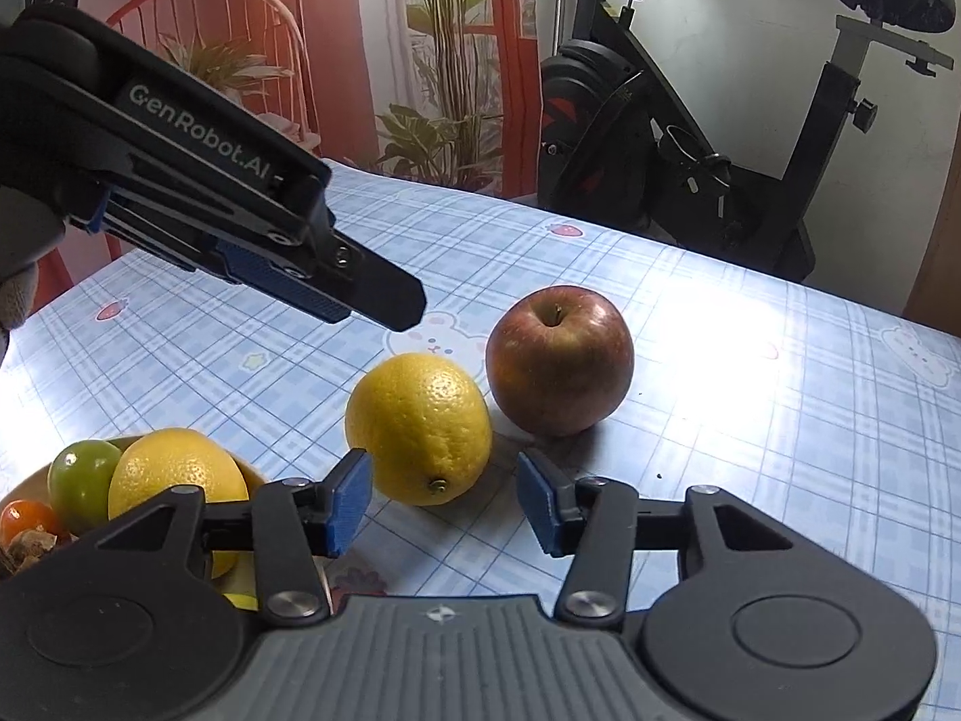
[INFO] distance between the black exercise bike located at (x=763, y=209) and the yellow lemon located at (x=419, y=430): 0.847 m
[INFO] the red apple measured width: 0.062 m
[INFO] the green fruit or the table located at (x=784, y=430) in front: the green fruit
